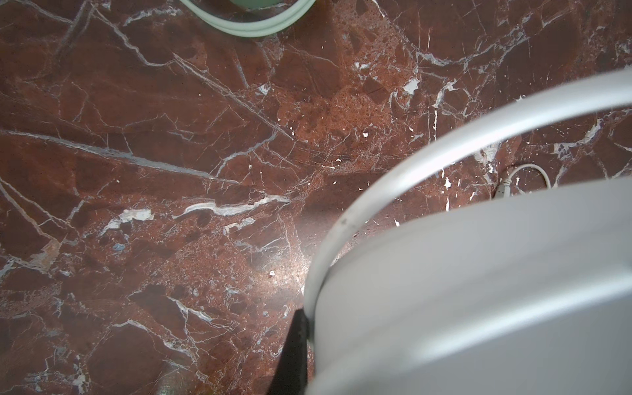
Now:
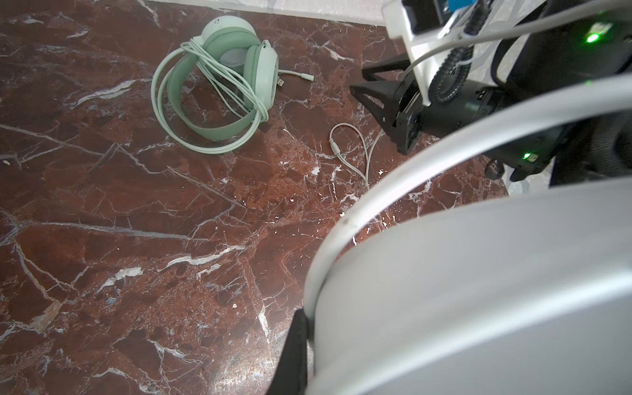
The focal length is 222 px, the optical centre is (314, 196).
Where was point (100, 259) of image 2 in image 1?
[97, 192]
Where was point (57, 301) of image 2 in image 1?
[54, 239]
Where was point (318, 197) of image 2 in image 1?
[407, 133]
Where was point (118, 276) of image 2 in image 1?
[122, 217]
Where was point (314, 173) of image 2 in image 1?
[408, 90]
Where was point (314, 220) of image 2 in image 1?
hidden
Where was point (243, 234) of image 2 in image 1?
[288, 180]
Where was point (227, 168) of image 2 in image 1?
[268, 66]
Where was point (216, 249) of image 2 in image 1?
[249, 197]
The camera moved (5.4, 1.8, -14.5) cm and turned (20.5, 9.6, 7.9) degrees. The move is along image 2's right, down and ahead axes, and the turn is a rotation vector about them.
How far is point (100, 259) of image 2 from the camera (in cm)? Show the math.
Same point in image 1: (97, 192)
Lens distortion: small
With the camera's turn undone = (97, 192) rotated by (-20.5, -9.6, -7.9) degrees = (-12, 328)
Parallax in x = -12 - 100 = -112 px
Pixels from centre = -12 - 314 = -326 px
Depth = (focal length · move right - pixels from centre · move ahead) / parallax = (222 · 5.4 - (-326) · (-14.5)) / (-112) = (1198.8 - 4727) / (-112) = -3528.2 / (-112) = 31.5 cm
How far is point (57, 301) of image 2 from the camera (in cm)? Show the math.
Same point in image 1: (54, 239)
Lens distortion: small, but non-square pixels can throw off triangulation
Depth ≈ 28.8 cm
